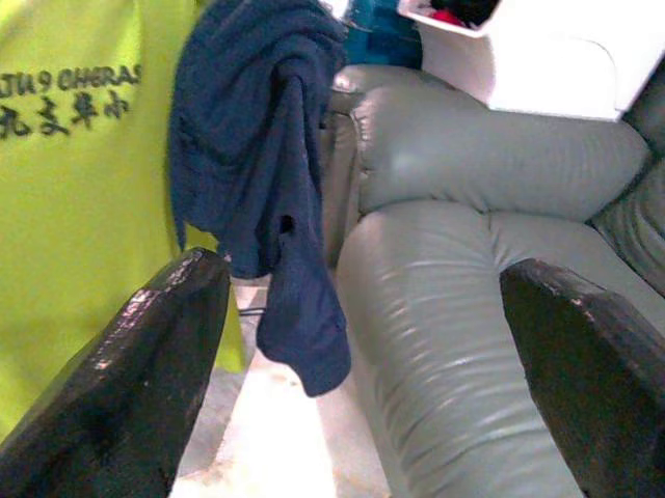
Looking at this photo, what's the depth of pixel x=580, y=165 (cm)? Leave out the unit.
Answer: 79.4
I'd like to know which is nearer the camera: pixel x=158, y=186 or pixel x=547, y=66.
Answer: pixel x=158, y=186
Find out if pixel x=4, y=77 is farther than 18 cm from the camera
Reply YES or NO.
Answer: YES
